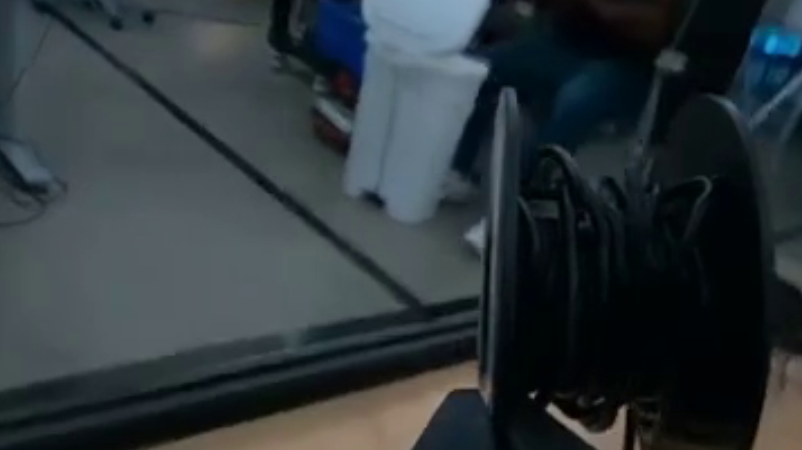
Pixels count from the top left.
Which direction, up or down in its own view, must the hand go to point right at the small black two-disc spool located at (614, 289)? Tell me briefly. Should be up.
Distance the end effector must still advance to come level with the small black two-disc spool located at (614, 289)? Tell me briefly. Still 0.010 metres.
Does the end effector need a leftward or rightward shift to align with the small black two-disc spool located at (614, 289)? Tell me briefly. Should be right.
